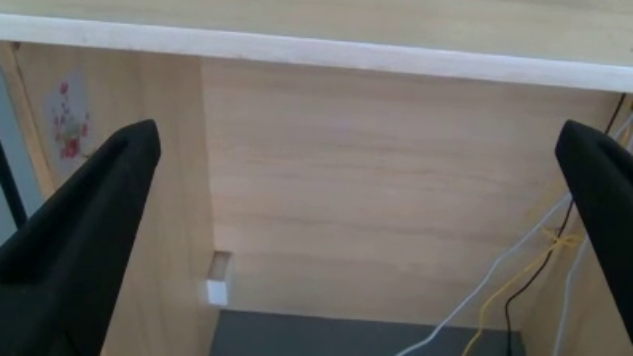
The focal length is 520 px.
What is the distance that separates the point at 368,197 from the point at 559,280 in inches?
17.46

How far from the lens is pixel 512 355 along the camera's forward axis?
48.85 inches

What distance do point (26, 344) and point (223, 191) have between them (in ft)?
3.281

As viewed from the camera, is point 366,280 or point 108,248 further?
point 366,280

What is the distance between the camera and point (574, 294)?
1.045 m

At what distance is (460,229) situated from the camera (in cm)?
109.3

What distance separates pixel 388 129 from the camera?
94.7cm

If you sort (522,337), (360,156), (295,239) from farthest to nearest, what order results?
(522,337), (295,239), (360,156)

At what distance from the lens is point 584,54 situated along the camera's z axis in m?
0.349

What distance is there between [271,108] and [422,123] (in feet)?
0.884

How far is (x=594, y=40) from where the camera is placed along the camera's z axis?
0.372 meters

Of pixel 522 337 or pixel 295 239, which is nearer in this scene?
pixel 295 239

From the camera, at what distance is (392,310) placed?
4.211 feet

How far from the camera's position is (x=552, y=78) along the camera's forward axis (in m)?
0.342

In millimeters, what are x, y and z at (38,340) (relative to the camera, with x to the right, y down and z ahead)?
(-39, 23, 76)

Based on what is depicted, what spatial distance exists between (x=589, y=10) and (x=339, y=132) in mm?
568

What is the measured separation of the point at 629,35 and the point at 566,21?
4.5cm

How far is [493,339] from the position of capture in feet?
4.140

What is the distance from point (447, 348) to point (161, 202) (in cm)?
80.5

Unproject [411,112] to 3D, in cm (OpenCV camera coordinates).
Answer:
(16.9, -11.4, 92.0)

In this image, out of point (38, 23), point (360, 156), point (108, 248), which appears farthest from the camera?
point (360, 156)

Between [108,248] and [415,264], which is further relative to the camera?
[415,264]

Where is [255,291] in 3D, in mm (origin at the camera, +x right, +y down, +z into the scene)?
(-142, 273, 1268)
